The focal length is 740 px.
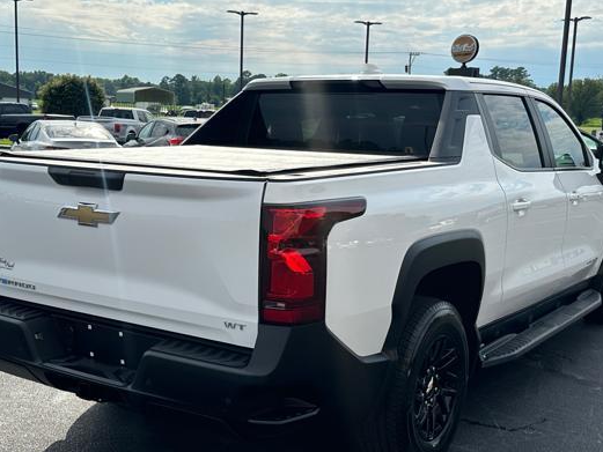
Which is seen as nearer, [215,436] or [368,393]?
[368,393]

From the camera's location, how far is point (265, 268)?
8.95ft

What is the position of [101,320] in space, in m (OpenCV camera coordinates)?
(-0.86, 0.41, 3.17)

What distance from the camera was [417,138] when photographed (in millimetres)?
4388

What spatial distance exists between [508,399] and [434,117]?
1.85 metres

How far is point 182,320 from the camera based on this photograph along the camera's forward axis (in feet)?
9.59

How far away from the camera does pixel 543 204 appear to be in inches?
180

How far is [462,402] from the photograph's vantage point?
3.83 metres

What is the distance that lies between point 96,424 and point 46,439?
0.30 m

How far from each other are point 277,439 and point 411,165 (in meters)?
1.64

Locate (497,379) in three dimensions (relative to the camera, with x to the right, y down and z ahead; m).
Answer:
(1.34, 1.05, 5.05)

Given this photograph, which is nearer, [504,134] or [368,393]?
[368,393]

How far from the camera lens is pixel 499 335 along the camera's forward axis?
4521mm

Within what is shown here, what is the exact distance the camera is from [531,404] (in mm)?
4609

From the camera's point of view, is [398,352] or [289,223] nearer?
[289,223]

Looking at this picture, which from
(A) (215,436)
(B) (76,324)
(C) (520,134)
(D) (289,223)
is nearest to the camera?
(D) (289,223)

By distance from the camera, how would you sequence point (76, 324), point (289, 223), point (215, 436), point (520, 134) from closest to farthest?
1. point (289, 223)
2. point (76, 324)
3. point (215, 436)
4. point (520, 134)

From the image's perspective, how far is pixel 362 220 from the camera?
9.64 feet

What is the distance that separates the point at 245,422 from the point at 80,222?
1110 millimetres

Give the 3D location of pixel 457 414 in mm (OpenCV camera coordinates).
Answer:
(803, 970, 3796)

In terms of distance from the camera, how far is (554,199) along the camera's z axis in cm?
474

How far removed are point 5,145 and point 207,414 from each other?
112ft

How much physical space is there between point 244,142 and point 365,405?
256 cm
